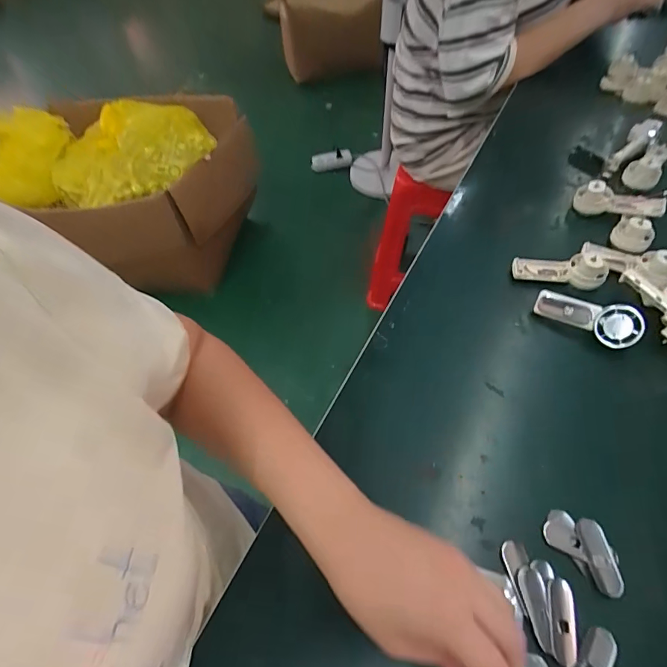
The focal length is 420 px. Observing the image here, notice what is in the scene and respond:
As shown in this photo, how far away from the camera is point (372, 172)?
166.4 centimetres

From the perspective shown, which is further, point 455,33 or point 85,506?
point 455,33

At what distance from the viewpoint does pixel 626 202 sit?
0.50 m

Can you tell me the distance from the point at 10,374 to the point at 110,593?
10.7 cm

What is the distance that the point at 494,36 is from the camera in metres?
0.67

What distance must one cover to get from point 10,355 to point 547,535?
366 mm

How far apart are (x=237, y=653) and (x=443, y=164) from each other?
90.5 cm

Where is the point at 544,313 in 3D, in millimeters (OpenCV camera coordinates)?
(218, -21, 433)

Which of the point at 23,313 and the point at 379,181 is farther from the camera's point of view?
the point at 379,181

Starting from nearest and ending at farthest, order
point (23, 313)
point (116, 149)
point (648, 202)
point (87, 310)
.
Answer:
point (23, 313), point (87, 310), point (648, 202), point (116, 149)

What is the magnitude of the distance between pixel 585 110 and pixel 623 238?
46.3 centimetres

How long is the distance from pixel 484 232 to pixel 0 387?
0.47 metres

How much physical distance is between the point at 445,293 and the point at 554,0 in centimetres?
63.5

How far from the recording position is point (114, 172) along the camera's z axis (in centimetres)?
104.9

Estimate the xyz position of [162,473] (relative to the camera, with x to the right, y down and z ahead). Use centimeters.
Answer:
(-9.5, 7.7, 23.3)

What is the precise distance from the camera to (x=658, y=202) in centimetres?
48.4

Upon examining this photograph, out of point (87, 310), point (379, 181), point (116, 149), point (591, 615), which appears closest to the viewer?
point (87, 310)

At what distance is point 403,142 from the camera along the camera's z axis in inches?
37.25

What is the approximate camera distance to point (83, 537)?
7.36 inches

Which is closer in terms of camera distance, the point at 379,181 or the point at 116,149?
the point at 116,149

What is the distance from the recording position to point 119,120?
1.10 m

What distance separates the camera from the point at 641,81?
2.119 ft

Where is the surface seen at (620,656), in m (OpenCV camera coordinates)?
(0.191, 0.215, 0.279)
